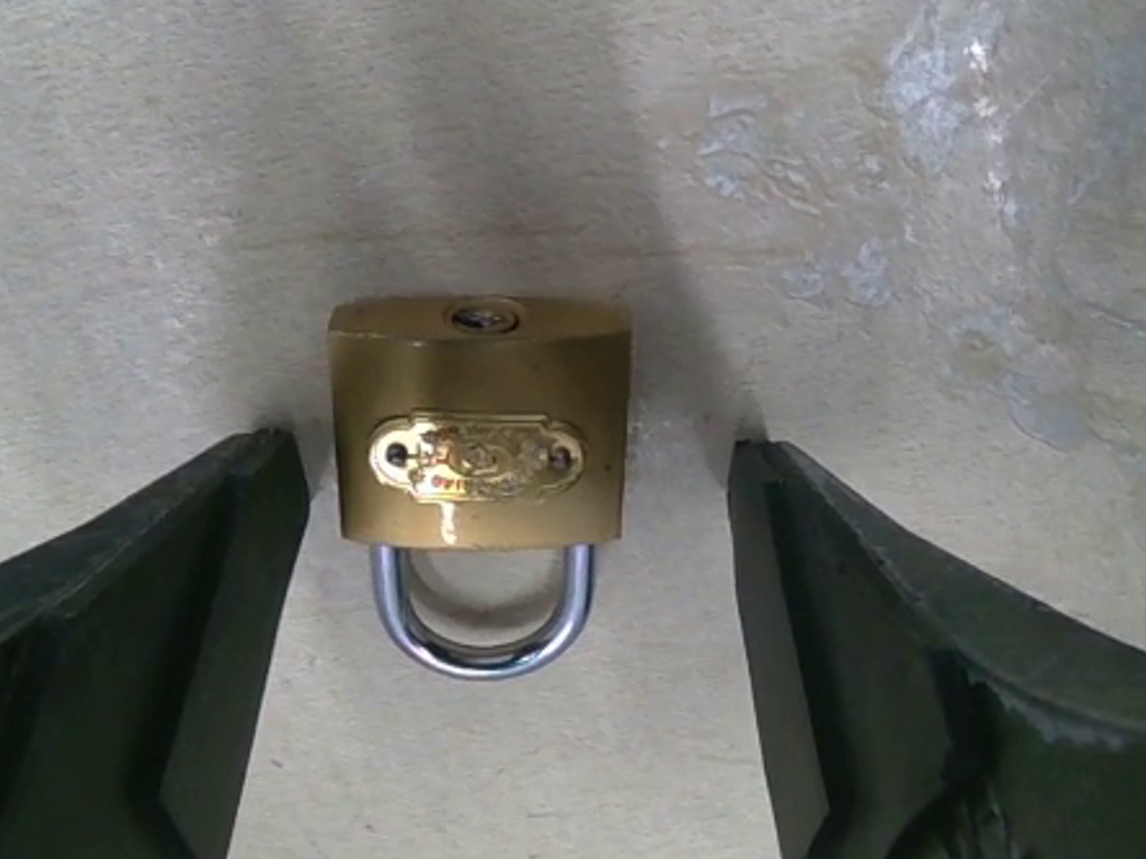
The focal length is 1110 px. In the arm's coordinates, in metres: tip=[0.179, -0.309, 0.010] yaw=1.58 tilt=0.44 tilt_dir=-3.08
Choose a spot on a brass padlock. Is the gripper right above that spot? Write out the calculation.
Brass padlock: at (478, 429)
Spot straight below the gripper: (509, 464)
Offset right in the picture ≈ -0.004 m
Offset up in the picture ≈ 0.011 m
Picture right, in the arm's axes = (cos(yaw), sin(yaw)) = (cos(1.58), sin(1.58)) = (-0.009, 1.000)
Picture up, in the arm's axes = (-sin(yaw), cos(yaw)) = (-1.000, -0.009)
Move = offset right × picture right + offset up × picture up = -0.004 × (-0.009, 1.000) + 0.011 × (-1.000, -0.009) = (-0.011, -0.004) m
Goal = tip + move = (0.179, -0.309) + (-0.011, -0.004) = (0.168, -0.313) m
Distance to move = √((-0.011)² + (-0.004)²) = 0.012 m
Lined up (within 0.02 m)? 0.012 < 0.02, so yes
